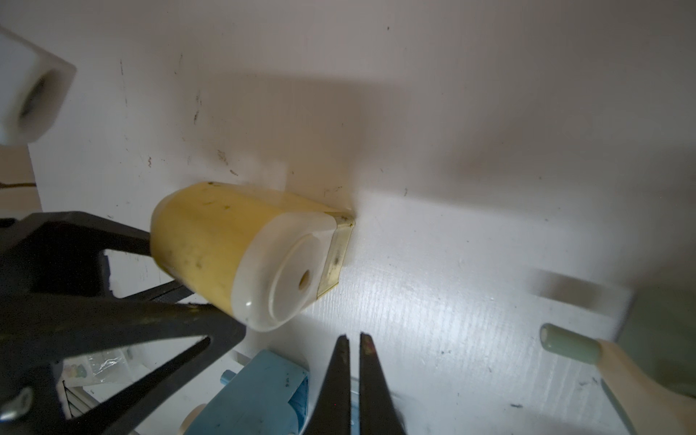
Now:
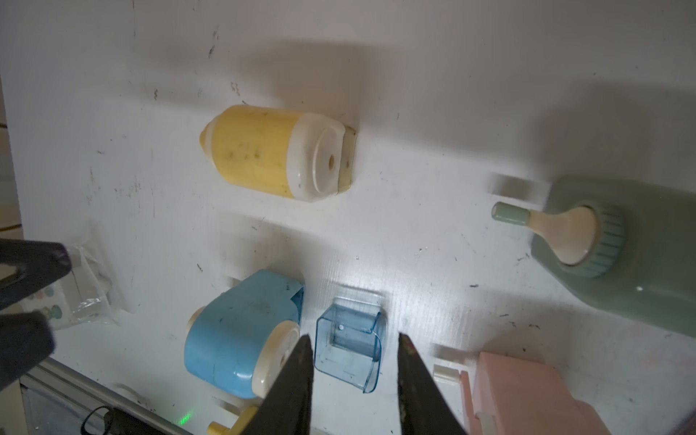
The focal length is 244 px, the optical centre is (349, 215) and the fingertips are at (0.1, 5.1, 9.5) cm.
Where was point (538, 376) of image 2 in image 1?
out of view
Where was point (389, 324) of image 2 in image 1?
[409, 430]
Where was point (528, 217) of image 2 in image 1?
[598, 354]
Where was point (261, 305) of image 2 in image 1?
[252, 418]
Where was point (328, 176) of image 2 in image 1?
[297, 297]
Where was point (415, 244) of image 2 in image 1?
[435, 345]
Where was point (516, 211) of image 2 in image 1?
[578, 342]
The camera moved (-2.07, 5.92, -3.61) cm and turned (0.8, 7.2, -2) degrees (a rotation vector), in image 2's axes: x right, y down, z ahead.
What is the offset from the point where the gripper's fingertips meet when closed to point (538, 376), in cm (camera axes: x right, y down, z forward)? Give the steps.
In image 1: out of view, so can't triangulate
Depth ≈ 17.2 cm
Right of the camera ≈ 13.3 cm
Down from the camera ≈ 10.7 cm
From the fingertips = (right, down, depth) − fingertips = (13.3, 10.7, 17.2) − (0.1, 5.1, 9.5) = (13.2, 5.6, 7.7) cm
Would closing now pinch that exact spot? no
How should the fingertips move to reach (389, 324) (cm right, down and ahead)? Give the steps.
In image 1: (409, 430)
Lens distortion: small
Corrected for the turn = (409, 430) rotated by (-0.8, -7.2, 2) degrees = (370, 433)
Disparity in y = 433 − 324 = 109 px
Pixels from centre = 433 − 215 = 218 px
Depth = (focal length × move down − pixels from centre × move ahead) ÷ disparity = (244 × 5.92 − 218 × (-3.61)) ÷ 109 = (1444.48 − (-786.98)) ÷ 109 = 2231.46 ÷ 109 = 20.5 cm
Right of the camera ≈ 3.4 cm
Down from the camera ≈ 8.5 cm
From the fingertips = (right, down, depth) − fingertips = (3.4, 8.5, 20.5) − (0.1, 5.1, 9.5) = (3.3, 3.4, 11.0) cm
Would closing now pinch that exact spot? no
